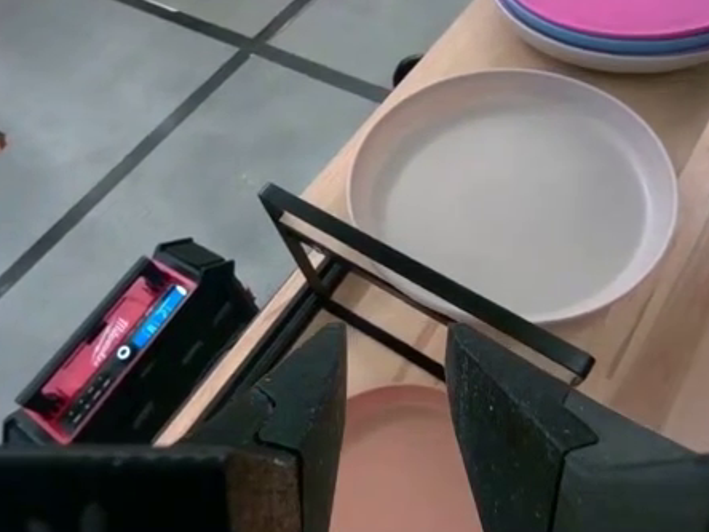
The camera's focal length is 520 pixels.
From the fingertips, the distance to the pink plate located at (620, 2) comes to 36.1 cm.
